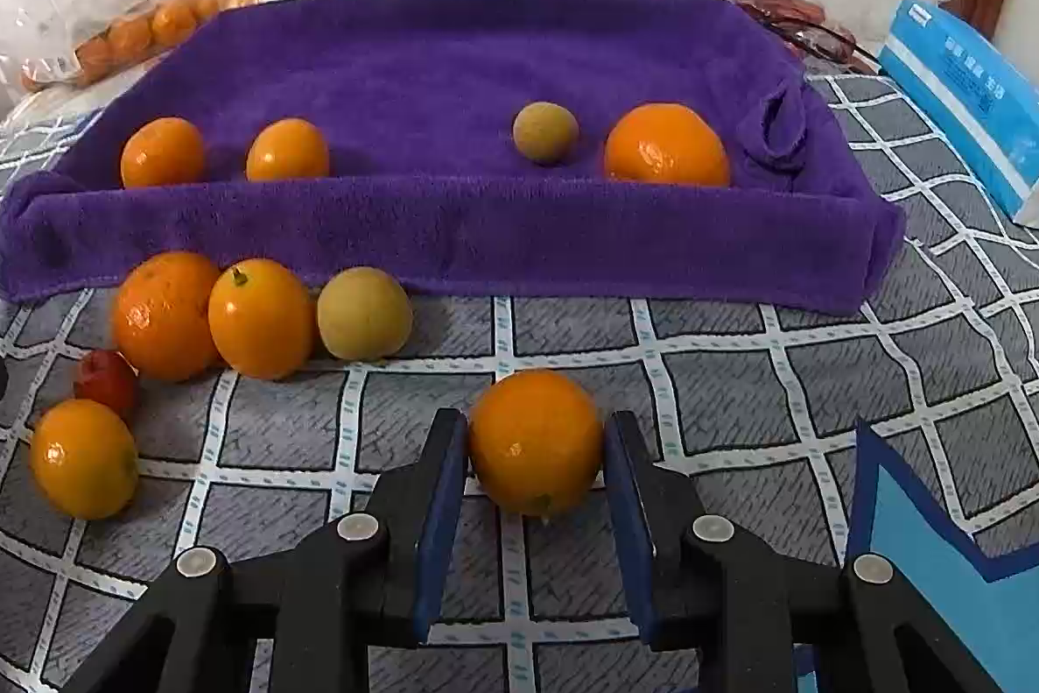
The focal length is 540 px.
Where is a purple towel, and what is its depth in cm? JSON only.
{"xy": [438, 88], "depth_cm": 25.4}
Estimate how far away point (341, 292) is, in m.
0.138
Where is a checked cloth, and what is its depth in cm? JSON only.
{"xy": [964, 359], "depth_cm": 14.1}
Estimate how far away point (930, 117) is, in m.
0.251
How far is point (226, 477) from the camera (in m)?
0.121
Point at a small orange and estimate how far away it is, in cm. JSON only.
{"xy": [537, 442], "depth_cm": 10.2}
